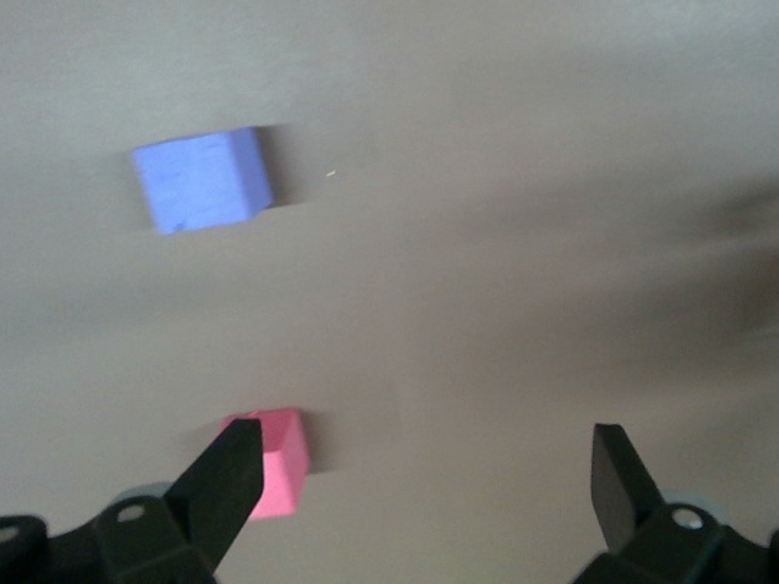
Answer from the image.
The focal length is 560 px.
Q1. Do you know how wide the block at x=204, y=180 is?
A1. about 58 mm

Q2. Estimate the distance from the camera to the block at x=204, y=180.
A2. about 363 mm

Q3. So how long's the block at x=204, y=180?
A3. about 84 mm

